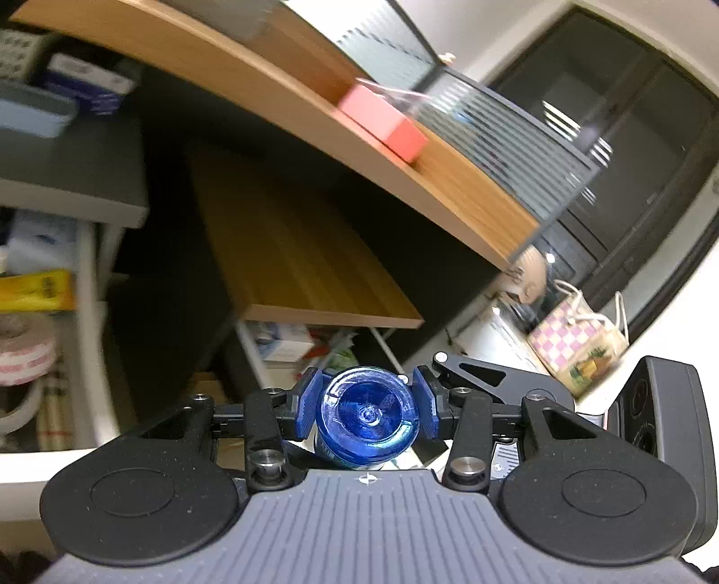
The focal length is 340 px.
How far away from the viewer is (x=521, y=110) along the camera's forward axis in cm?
76.6

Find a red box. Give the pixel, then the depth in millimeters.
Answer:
(382, 121), 719 millimeters

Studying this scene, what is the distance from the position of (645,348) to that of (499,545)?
3.434 ft

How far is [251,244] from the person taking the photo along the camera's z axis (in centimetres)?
40.1

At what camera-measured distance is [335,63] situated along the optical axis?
69.9 centimetres

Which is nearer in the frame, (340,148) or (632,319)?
(340,148)

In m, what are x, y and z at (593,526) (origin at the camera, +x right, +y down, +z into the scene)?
(0.039, 0.040, 0.038)

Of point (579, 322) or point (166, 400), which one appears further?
point (579, 322)

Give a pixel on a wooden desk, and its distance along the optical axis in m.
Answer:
(315,112), 0.189 m

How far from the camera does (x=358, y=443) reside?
4.38 inches

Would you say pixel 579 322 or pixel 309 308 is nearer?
pixel 309 308

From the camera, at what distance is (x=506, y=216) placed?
75.8 cm

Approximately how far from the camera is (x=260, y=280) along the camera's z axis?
0.361 meters

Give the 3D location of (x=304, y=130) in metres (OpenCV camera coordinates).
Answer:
(-0.041, -0.109, 0.196)

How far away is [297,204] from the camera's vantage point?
0.631m

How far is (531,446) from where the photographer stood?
2.84 inches

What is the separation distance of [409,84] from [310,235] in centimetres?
76.7

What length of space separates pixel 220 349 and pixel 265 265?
4.89 inches

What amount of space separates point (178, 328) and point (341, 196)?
725 millimetres
